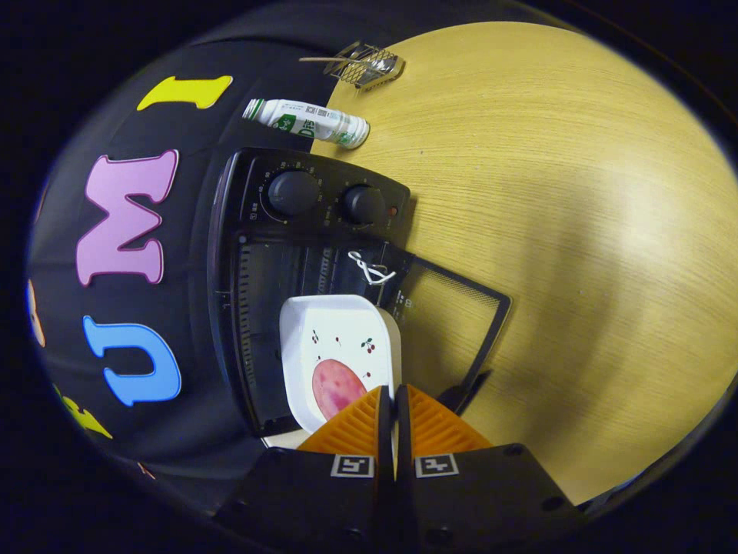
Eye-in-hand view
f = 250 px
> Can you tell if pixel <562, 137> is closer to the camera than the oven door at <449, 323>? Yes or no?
yes
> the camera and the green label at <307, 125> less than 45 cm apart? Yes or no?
yes
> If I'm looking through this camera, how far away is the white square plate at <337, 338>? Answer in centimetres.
20.3 cm
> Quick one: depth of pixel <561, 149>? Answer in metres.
0.142 m
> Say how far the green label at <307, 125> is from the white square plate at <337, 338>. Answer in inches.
12.3 in
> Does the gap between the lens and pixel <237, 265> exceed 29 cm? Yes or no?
no
